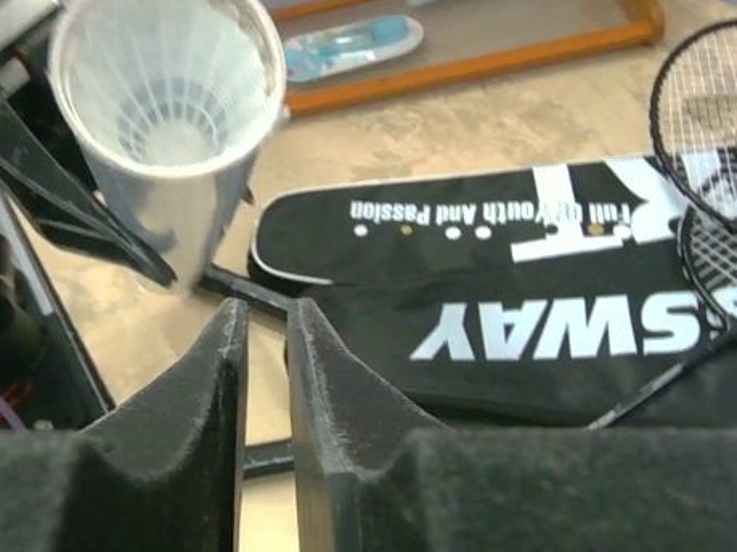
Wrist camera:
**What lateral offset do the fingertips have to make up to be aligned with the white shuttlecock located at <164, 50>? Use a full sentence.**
The left-right offset of the white shuttlecock located at <164, 50> with respect to the end effector is 3.3cm to the left.

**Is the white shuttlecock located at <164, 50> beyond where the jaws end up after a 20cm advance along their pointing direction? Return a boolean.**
False

